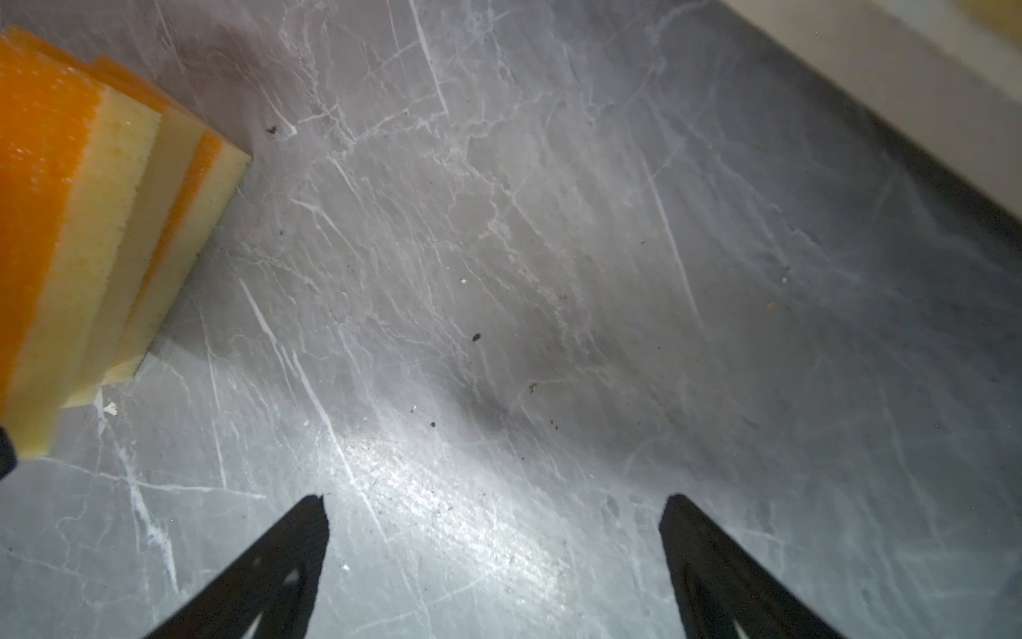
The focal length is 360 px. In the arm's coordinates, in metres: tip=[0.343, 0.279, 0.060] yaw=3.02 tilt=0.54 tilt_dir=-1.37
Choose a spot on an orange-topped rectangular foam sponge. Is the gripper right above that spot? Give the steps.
Orange-topped rectangular foam sponge: at (218, 165)
Going straight down, the gripper lands at: (516, 454)
Offset right in the picture ≈ -0.123 m
Offset up in the picture ≈ 0.110 m
Picture right, in the arm's axes = (cos(yaw), sin(yaw)) = (cos(3.02), sin(3.02)) = (-0.993, 0.121)
Picture up, in the arm's axes = (-sin(yaw), cos(yaw)) = (-0.121, -0.993)
Move = offset right · picture right + offset up · picture up = -0.123 · (-0.993, 0.121) + 0.110 · (-0.121, -0.993) = (0.109, -0.124) m
Target = tip + move = (0.343, 0.279) + (0.109, -0.124) = (0.452, 0.155) m
Distance to move = √(0.109² + (-0.124)²) = 0.165 m
Lined up (within 0.02 m)? 0.165 ≥ 0.02, so no
